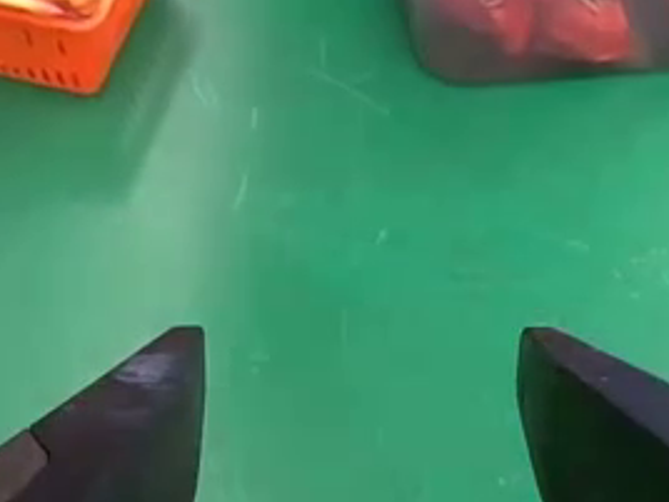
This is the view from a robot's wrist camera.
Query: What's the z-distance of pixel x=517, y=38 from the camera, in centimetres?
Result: 36 centimetres.
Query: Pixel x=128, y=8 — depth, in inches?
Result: 14 inches.
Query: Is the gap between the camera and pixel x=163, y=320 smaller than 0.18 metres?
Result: No.
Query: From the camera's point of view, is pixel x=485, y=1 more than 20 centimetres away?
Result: Yes.
